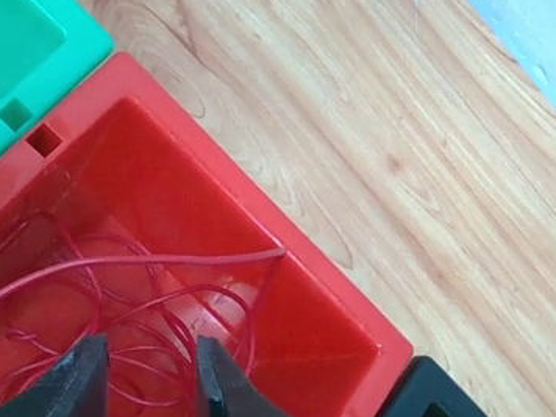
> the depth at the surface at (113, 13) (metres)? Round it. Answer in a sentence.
The range from the camera to the surface at (113, 13) is 0.27 metres.
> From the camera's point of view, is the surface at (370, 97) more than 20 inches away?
No.
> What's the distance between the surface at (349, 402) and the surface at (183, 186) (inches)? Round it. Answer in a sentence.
From the surface at (349, 402) to the surface at (183, 186) it is 3 inches.
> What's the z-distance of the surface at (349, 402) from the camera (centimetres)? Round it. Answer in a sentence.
In camera coordinates, the surface at (349, 402) has a depth of 18 centimetres.
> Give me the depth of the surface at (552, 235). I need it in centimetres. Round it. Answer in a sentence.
The estimated depth of the surface at (552, 235) from the camera is 34 centimetres.
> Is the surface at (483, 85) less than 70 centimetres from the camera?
Yes.
